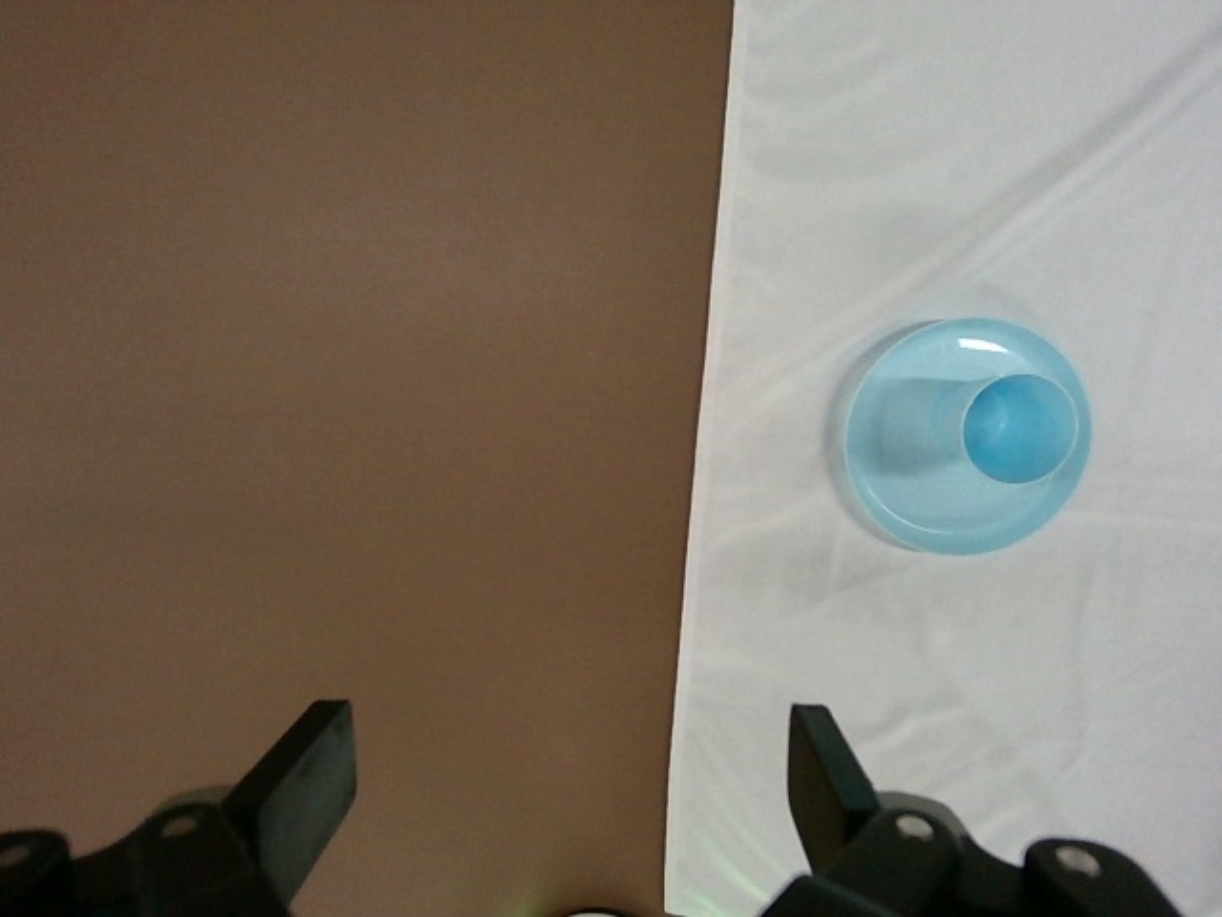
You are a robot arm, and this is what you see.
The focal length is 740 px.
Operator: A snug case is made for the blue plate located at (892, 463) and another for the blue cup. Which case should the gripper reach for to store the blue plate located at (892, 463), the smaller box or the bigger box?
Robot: The bigger box.
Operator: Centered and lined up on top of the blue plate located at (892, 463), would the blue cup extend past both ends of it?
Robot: No.
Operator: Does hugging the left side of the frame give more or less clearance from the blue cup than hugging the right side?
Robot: More.
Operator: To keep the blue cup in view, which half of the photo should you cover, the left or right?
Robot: Left.
